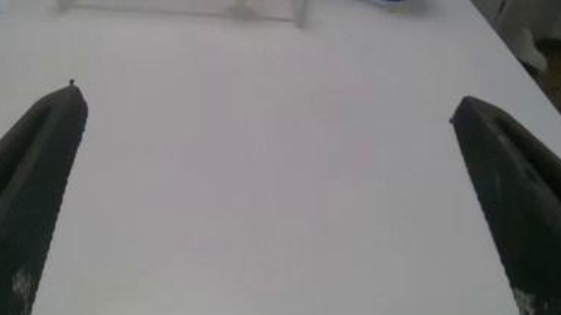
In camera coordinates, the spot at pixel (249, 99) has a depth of 0.375 m.
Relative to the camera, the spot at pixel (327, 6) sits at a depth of 0.505 m.
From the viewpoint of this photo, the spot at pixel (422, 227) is 0.302 m away.
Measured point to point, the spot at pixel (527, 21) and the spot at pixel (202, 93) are 1.742 m apart.
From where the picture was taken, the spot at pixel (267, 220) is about 0.290 m away.
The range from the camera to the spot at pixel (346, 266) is 0.274 m.
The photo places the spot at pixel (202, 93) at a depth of 0.372 m.
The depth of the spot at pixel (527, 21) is 1.779 m.
